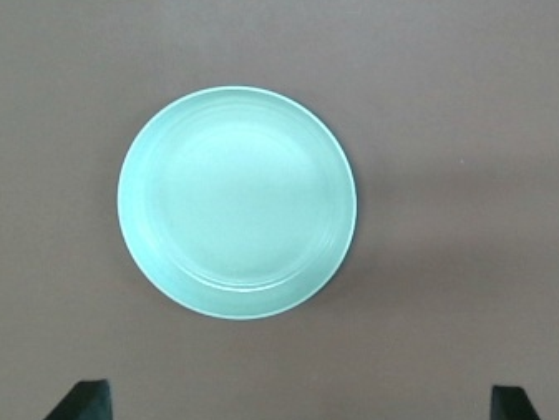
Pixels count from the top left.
### What's the depth of the surface at x=423, y=160 in this frame? Reply in plain English.
537mm, roughly.

### Quick one: depth of the surface at x=115, y=404? Reply in plain English.
Its depth is about 621mm.

### Work out how far the surface at x=491, y=105 is from the camera's viewpoint. Reply in plain English.
Roughly 520mm.

### Checking: how far is the surface at x=259, y=87 from my camera right now? Reply in plain English.
541mm.

### Checking: how far is the surface at x=10, y=75 from my camera right now? Reply in plain English.
I'd estimate 563mm.

### Using depth, how far is the surface at x=10, y=75 from the surface at x=259, y=87? Reply in plain English.
Close to 212mm.

### Tell me the distance from the viewpoint to the surface at x=156, y=34. Reply in plain English.
Around 540mm.

